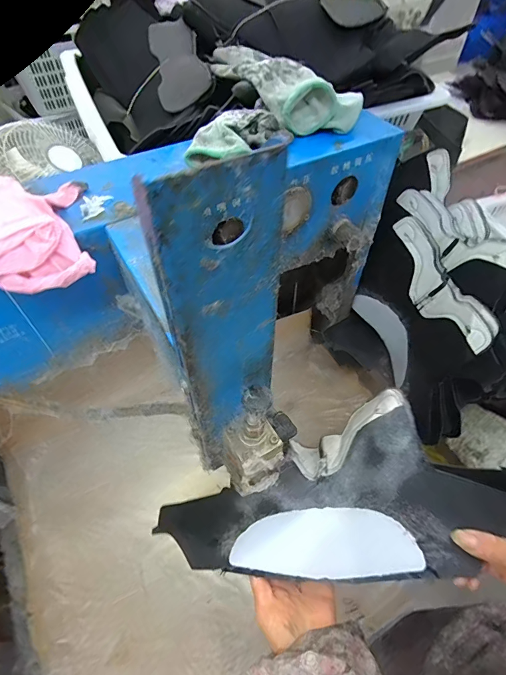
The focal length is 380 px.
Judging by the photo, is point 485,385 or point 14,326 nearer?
point 14,326

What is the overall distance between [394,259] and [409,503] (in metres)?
0.375

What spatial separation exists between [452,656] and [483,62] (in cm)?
168.2

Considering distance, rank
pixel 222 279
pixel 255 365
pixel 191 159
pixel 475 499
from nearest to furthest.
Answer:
pixel 222 279, pixel 255 365, pixel 475 499, pixel 191 159

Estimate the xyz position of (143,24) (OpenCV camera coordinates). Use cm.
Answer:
(-18.9, -54.1, 65.0)

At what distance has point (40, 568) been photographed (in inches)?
21.92

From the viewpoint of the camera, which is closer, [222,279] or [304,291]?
[222,279]

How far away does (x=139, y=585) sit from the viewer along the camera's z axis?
1.795 ft

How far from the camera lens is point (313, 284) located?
0.728 metres

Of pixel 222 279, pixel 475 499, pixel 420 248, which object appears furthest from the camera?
pixel 420 248

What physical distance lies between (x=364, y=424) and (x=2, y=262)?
0.404 metres

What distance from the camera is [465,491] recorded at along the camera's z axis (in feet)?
1.163

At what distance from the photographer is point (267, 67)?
0.443 m

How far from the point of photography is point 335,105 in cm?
42.8

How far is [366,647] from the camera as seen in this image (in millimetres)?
352

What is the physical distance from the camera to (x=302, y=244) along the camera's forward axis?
1.611ft

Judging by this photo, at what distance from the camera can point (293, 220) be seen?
447mm

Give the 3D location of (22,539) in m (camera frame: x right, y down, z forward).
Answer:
(-0.352, 0.308, 0.574)

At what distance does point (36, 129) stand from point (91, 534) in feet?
2.269

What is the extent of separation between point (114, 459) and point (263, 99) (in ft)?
1.934

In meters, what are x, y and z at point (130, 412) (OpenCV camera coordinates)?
(-0.124, 0.076, 0.381)

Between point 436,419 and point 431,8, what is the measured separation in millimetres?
1150

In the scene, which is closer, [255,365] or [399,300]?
[255,365]
